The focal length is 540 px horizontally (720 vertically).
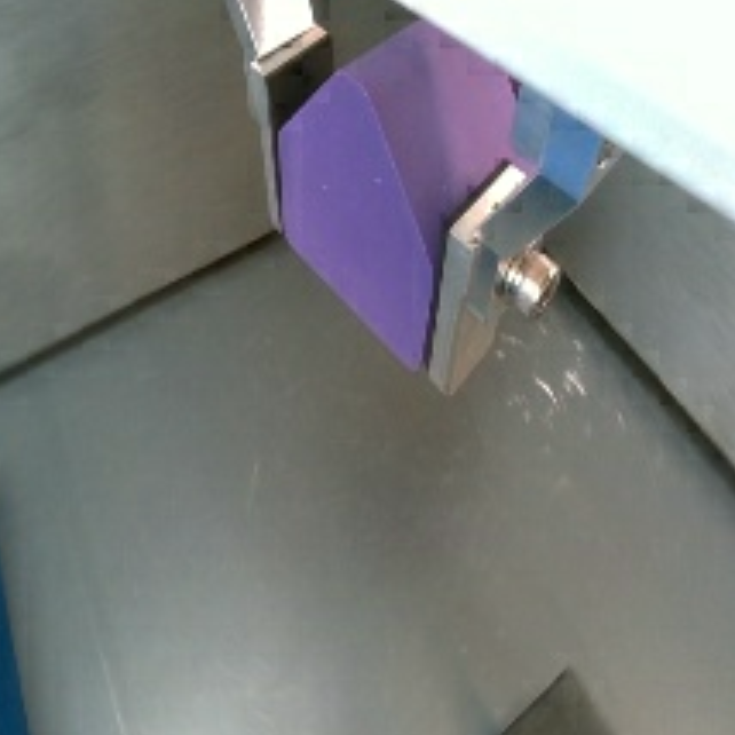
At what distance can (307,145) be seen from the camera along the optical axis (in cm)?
13.1

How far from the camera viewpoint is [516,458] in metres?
0.242

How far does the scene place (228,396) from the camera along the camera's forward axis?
0.246 metres

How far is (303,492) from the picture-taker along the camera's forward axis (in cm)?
22.7

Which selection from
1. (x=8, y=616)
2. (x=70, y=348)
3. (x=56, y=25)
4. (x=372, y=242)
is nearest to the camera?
(x=372, y=242)

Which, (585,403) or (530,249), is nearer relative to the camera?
(530,249)

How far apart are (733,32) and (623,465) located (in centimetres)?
21.1

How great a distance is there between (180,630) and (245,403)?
7.9 cm

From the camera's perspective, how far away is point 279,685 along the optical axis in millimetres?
193

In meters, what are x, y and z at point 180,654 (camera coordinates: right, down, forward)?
(-0.070, 0.080, 0.195)

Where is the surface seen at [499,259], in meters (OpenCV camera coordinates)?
(0.024, -0.015, 0.100)

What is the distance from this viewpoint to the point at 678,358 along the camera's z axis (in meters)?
0.249

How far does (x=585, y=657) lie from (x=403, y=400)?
10.8cm

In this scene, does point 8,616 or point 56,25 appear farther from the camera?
point 56,25

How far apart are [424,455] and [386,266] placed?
4.97 inches

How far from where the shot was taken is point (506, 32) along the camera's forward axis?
0.228 ft

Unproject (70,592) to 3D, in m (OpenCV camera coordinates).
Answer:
(-0.116, 0.066, 0.202)

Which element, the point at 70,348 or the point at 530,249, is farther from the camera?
the point at 70,348

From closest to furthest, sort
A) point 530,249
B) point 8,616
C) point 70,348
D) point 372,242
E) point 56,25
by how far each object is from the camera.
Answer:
point 530,249 < point 372,242 < point 8,616 < point 56,25 < point 70,348

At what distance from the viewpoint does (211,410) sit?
0.242m

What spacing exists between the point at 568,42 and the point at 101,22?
239mm

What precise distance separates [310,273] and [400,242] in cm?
17.0

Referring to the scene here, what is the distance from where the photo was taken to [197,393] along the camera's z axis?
246 mm
